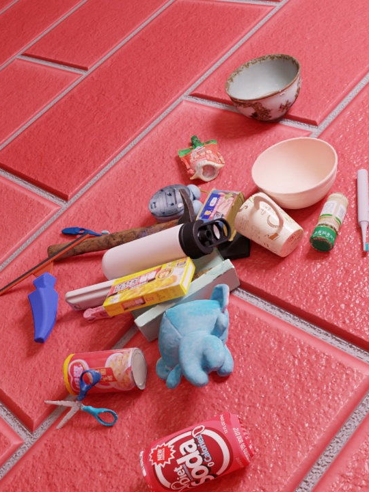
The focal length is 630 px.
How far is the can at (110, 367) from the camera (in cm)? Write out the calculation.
Endpoints: (63, 374), (146, 367)
Physical span ≈ 13.4 cm
Span in pixels = √((146 − 63)² + (374 − 367)²) = 83 px
Depth = focal length × physical span ÷ span in pixels = 630 × 13.4 ÷ 83 = 101.7 cm
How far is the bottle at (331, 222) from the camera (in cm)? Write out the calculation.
Endpoints: (342, 193), (318, 250)
Physical span ≈ 10.4 cm
Span in pixels = √((342 − 318)² + (250 − 193)²) = 62 px
Depth = focal length × physical span ÷ span in pixels = 630 × 10.4 ÷ 62 = 105.7 cm
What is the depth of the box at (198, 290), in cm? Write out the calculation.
Endpoints: (135, 324), (232, 263)
Physical span ≈ 19.3 cm
Span in pixels = √((232 − 135)² + (324 − 263)²) = 115 px
Depth = focal length × physical span ÷ span in pixels = 630 × 19.3 ÷ 115 = 105.7 cm
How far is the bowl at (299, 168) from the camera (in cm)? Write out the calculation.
Endpoints: (251, 173), (336, 173)
Physical span ≈ 15.4 cm
Span in pixels = 336 − 251 = 85 px
Depth = focal length × physical span ÷ span in pixels = 630 × 15.4 ÷ 85 = 114.1 cm
